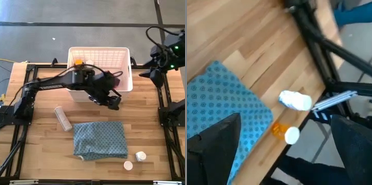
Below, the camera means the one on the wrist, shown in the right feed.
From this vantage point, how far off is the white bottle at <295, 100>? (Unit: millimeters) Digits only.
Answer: 428
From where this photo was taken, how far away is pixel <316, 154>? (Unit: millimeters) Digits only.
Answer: 2290
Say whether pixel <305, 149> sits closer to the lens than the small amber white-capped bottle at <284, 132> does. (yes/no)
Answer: no
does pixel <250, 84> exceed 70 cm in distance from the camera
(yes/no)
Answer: no
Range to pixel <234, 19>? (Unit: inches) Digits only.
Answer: 14.3
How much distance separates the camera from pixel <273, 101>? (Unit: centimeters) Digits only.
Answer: 46.4
